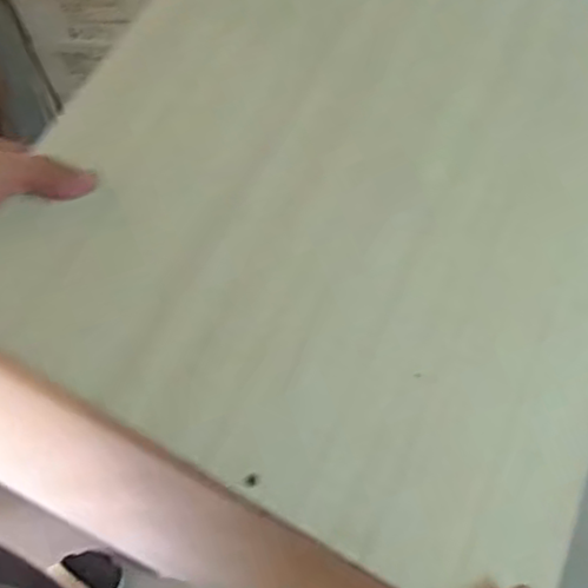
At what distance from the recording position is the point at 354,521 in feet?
1.718

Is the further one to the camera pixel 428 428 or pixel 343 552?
pixel 428 428

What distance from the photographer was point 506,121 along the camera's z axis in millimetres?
676

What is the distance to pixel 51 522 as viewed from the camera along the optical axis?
1.370 m

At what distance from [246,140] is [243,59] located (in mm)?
61

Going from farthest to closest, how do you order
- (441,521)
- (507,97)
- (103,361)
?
(507,97) → (441,521) → (103,361)

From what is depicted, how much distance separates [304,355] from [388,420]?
75mm

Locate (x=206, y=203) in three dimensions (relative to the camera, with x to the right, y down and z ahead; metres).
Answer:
(-0.059, -0.062, 0.533)

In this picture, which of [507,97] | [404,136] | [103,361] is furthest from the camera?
[507,97]

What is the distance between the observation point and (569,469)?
61.1cm

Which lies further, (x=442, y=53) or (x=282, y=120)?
(x=442, y=53)

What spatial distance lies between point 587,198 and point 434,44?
0.640 feet

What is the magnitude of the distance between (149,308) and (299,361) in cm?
10.7

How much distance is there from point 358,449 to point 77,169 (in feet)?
0.849

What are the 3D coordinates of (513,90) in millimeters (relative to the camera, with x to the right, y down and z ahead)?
(192, -180, 686)

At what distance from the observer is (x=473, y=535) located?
22.03 inches

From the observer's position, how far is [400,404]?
56.4cm

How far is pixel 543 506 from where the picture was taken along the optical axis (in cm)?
59.0

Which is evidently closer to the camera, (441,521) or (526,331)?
(441,521)

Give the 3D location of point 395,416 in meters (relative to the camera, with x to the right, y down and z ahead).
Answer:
(0.070, 0.083, 0.560)

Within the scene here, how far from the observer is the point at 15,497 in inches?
52.80

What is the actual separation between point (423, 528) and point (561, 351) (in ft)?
0.638

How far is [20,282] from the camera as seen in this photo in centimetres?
47.8
